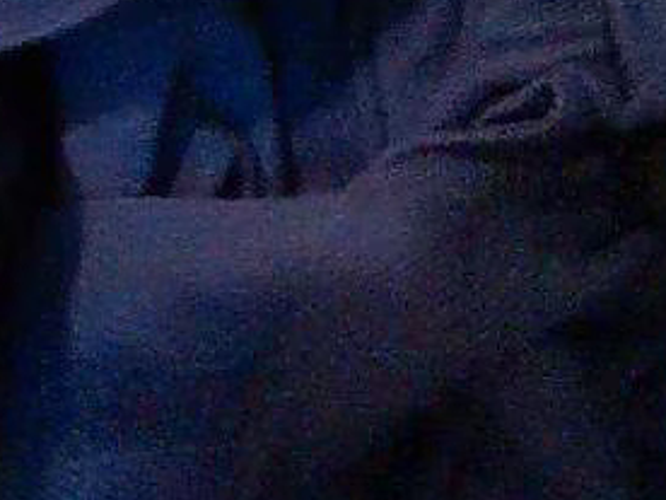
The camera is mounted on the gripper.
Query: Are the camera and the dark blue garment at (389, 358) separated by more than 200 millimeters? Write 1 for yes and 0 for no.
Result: 0
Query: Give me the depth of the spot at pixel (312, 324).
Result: around 81 millimeters
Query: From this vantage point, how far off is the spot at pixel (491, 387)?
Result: around 87 millimeters
